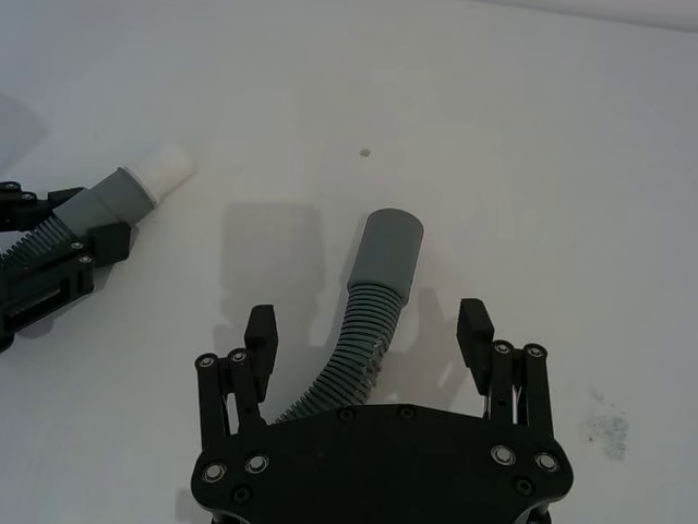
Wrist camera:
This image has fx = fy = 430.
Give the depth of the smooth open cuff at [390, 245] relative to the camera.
The camera is 17.8 cm from the smooth open cuff at [390, 245].
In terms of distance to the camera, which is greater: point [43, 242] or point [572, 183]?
Looks like point [572, 183].
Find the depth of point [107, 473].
Somewhere near 17.2 cm.
